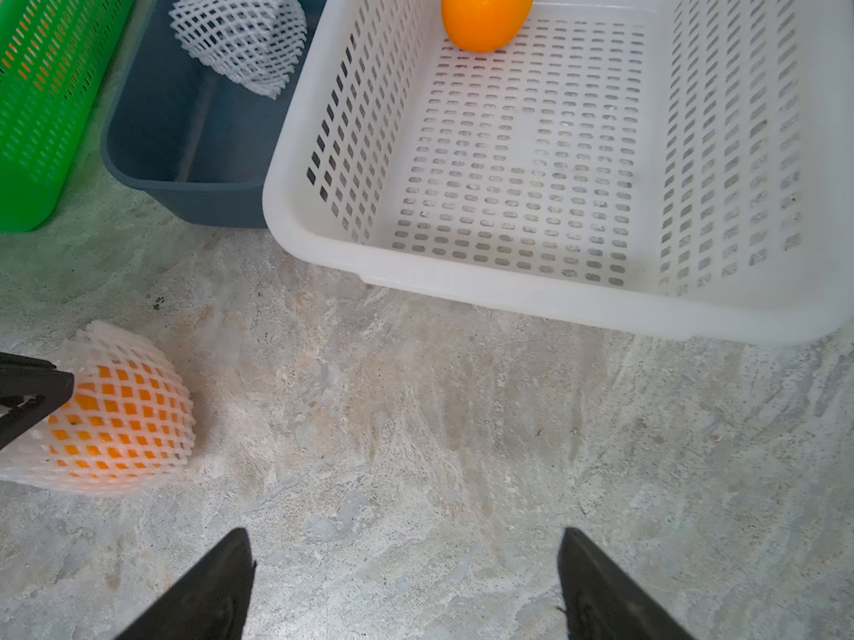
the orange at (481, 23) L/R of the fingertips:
Right.
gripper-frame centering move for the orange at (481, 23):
Right by 0.063 m / up by 0.170 m.
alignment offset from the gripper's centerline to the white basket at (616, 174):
Right by 0.164 m / up by 0.069 m.
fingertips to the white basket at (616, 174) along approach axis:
0.238 m.
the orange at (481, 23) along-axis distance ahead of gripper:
0.304 m.
